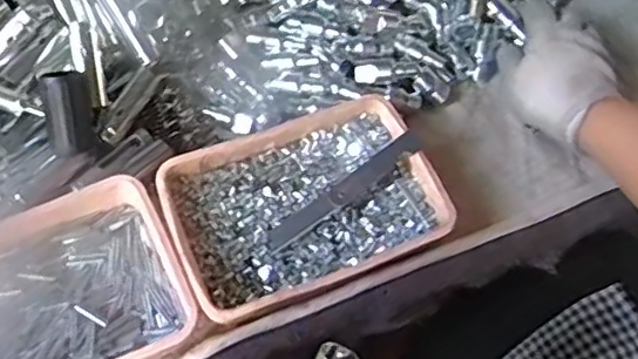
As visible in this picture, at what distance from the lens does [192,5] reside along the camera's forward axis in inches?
22.89

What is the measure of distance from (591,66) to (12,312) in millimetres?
484

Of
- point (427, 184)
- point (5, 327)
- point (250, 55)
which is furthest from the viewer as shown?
point (250, 55)

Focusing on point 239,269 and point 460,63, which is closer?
point 239,269

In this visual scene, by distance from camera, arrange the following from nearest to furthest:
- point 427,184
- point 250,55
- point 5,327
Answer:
point 5,327 < point 427,184 < point 250,55

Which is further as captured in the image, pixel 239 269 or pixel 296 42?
pixel 296 42

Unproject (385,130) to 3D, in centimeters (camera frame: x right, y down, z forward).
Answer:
(5.5, -4.0, 55.7)

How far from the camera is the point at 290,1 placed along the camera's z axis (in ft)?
1.92

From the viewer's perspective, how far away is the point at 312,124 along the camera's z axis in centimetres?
55.6

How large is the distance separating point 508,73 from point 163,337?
359mm

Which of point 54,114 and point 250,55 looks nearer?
point 54,114

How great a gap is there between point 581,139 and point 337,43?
21.4cm

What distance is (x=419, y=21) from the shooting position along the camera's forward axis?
0.62 m

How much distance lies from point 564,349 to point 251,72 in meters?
0.38

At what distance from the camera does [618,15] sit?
675 mm

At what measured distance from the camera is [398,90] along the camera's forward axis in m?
0.59

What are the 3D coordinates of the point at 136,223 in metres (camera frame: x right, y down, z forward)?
(-0.141, 0.034, 0.515)

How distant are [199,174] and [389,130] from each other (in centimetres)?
15.9

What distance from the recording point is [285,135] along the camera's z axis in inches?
21.62

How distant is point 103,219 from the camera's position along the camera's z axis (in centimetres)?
51.3

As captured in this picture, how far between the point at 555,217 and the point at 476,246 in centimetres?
7.4

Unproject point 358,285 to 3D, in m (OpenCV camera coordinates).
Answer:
(0.029, 0.079, 0.500)

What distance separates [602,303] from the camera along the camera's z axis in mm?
627
